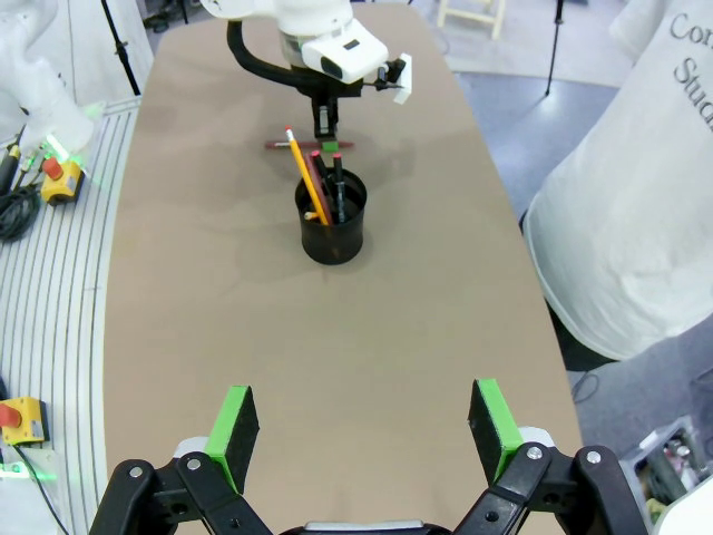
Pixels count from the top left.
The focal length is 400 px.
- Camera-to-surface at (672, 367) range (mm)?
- 1415 millimetres.
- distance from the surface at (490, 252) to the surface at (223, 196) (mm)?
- 391 millimetres.
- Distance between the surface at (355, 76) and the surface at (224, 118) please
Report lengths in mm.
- 330 millimetres.
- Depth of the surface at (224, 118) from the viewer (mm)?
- 632 millimetres.
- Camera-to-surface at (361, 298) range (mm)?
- 508 millimetres.
